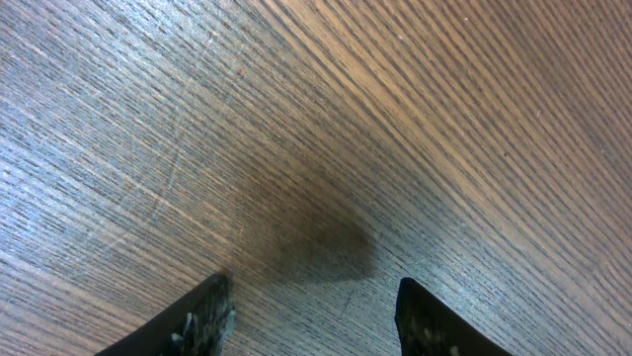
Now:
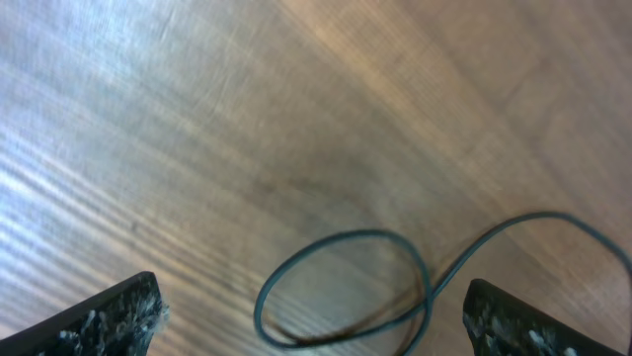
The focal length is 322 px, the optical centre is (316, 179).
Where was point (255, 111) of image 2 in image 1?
[230, 207]
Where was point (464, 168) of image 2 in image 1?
[576, 294]
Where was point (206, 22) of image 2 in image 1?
[144, 51]
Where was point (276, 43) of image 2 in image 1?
[273, 90]
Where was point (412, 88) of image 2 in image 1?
[507, 170]
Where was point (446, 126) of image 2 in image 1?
[556, 229]
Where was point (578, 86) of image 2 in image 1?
out of view
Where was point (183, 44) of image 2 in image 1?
[99, 90]
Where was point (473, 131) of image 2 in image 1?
[598, 237]
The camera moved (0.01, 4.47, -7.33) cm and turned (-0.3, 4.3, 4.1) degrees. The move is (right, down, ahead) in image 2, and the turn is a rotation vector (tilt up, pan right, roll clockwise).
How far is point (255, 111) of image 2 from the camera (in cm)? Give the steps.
In image 1: (230, 207)
Lens distortion: small
Corrected for the turn = (230, 207) rotated by (0.3, -4.3, -4.1) degrees = (206, 213)
Disparity in y = 213 − 111 = 102 px
Pixels from centre = 213 − 179 = 34 px
Depth = (focal length × move down − pixels from centre × move ahead) / disparity = (322 × 4.47 − 34 × (-7.33)) / 102 = (1439.34 − (-249.22)) / 102 = 1688.56 / 102 = 16.6 cm
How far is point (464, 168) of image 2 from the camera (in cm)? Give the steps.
In image 1: (576, 294)
Lens distortion: small
Corrected for the turn = (576, 294) rotated by (0.3, -4.3, -4.1) degrees = (545, 269)
Disparity in y = 269 − 168 = 101 px
Pixels from centre = 269 − 179 = 90 px
Depth = (focal length × move down − pixels from centre × move ahead) / disparity = (322 × 4.47 − 90 × (-7.33)) / 101 = (1439.34 − (-659.7)) / 101 = 2099.04 / 101 = 20.8 cm
